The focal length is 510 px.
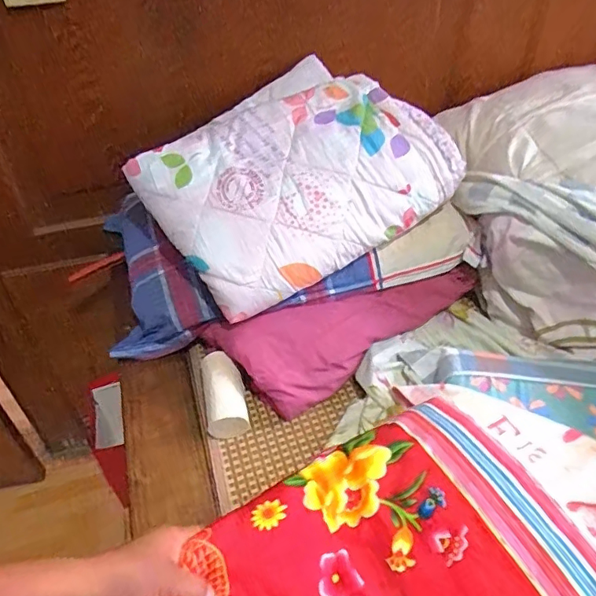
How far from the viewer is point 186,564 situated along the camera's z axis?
456mm

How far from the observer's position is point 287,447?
2.467 feet

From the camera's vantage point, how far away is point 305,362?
0.757 metres

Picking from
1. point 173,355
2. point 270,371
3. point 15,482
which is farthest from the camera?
point 15,482

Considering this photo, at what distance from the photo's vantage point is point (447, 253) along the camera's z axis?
0.862 metres

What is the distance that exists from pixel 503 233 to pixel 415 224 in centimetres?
13.5

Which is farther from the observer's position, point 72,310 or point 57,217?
point 72,310

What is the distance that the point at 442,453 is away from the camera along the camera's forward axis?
55.2cm

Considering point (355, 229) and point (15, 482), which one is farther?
point (15, 482)

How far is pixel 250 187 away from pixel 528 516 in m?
0.549

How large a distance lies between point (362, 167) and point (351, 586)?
0.558m

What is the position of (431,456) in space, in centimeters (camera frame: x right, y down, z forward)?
(14.2, 16.9, 54.8)

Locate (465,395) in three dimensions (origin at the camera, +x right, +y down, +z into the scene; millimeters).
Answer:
(219, 127, 673)

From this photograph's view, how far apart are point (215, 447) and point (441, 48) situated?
873mm

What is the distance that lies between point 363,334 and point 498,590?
1.292 feet

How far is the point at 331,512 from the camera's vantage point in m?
0.532

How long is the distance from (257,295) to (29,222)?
580 millimetres

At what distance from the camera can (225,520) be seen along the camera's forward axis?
49.7 cm

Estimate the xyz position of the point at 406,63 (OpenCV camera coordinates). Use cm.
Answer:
(22.1, -47.7, 104.2)

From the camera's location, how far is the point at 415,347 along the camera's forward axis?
2.627 ft

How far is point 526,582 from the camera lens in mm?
474

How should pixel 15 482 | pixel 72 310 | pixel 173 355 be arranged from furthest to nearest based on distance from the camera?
1. pixel 15 482
2. pixel 72 310
3. pixel 173 355

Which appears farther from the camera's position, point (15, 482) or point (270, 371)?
point (15, 482)
